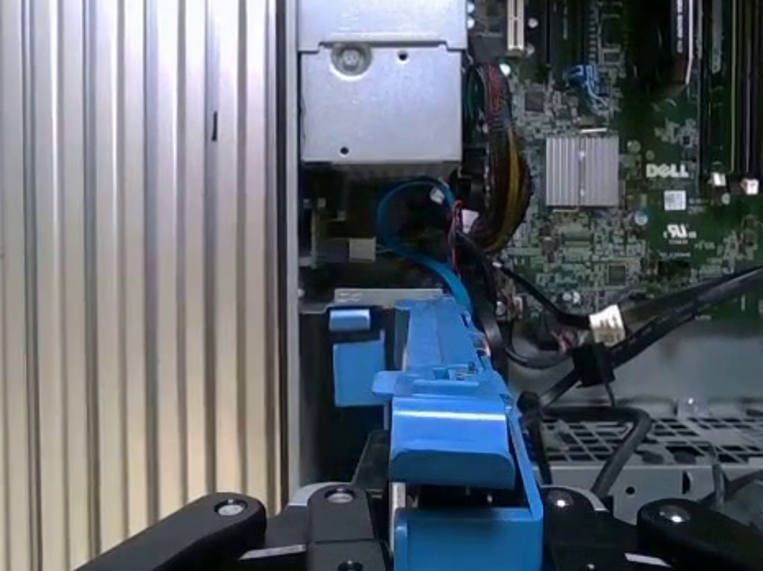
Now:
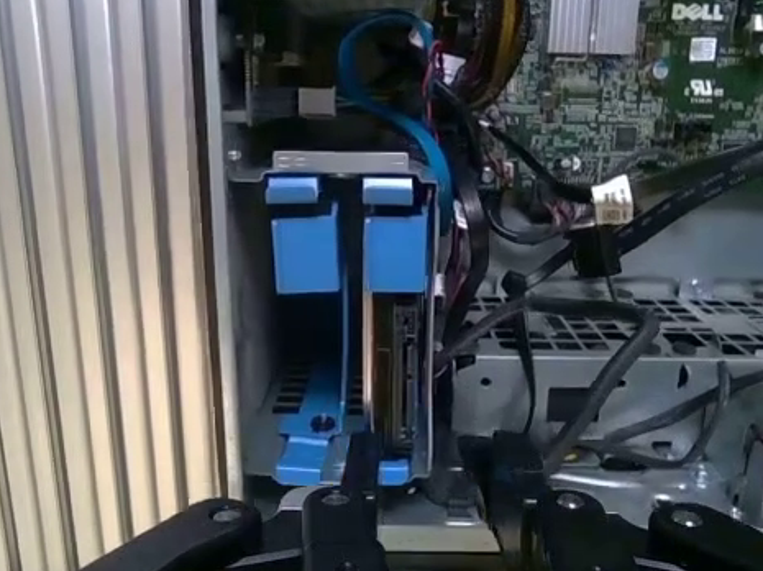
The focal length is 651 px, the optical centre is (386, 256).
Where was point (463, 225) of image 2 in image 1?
[486, 349]
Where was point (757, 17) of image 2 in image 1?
[715, 174]
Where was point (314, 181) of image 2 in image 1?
[366, 312]
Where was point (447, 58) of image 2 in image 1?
[464, 212]
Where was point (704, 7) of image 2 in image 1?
[672, 167]
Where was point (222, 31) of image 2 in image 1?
[299, 199]
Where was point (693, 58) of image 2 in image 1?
[667, 207]
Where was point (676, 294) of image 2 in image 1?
[675, 413]
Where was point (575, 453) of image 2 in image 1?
hidden
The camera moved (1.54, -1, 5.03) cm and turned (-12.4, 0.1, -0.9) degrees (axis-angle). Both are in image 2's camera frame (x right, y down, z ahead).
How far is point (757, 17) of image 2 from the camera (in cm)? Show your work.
In image 1: (715, 174)
Lens distortion: small
With the camera's turn undone = (715, 174) rotated by (12.4, -0.1, 0.9) degrees = (733, 30)
Shift in x = 733 - 757 = -24 px
Pixels from centre = 733 - 386 = 347 px
Depth = (focal length · move right - pixels from centre · move ahead) / shift = (651 · 1.54 - 347 · 5.03) / (-24) = (1002.54 - 1745.41) / (-24) = -742.87 / (-24) = 31.0 cm
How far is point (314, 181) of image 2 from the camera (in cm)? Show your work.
In image 1: (366, 312)
Lens distortion: small
With the camera's turn undone = (366, 312) rotated by (12.4, -0.1, 0.9) degrees = (365, 170)
Shift in x = 365 - 314 = 51 px
Pixels from centre = 365 - 386 = -21 px
Depth = (focal length · move right - pixels from centre · move ahead) / shift = (651 · 1.54 - (-21) · 5.03) / 51 = (1002.54 - (-105.63)) / 51 = 1108.17 / 51 = 21.7 cm
